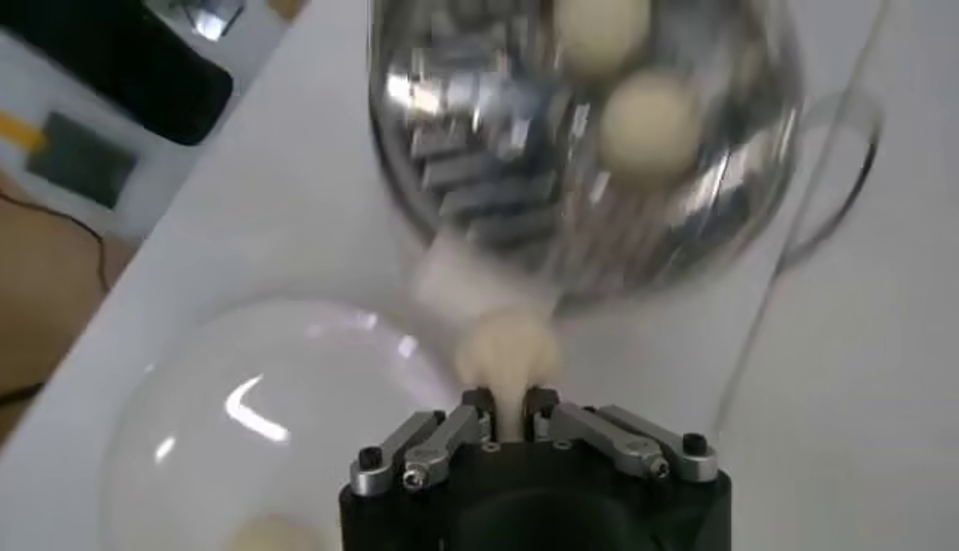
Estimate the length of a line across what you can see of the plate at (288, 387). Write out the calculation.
Real span: about 19.2 cm
Edge pixels: (278, 301), (278, 514)
Span in pixels = 514 - 301 = 213 px
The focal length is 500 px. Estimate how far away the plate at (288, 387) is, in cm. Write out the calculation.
Distance from the camera = focal length * real span / span in pixels = 500 * 19.2 / 213 = 45.1 cm
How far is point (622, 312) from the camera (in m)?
0.545
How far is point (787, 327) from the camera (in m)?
0.588
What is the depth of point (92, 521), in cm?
41.0
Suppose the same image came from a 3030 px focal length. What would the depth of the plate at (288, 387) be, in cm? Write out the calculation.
Distance from the camera = focal length * real span / span in pixels = 3030 * 19.2 / 213 = 273.1 cm
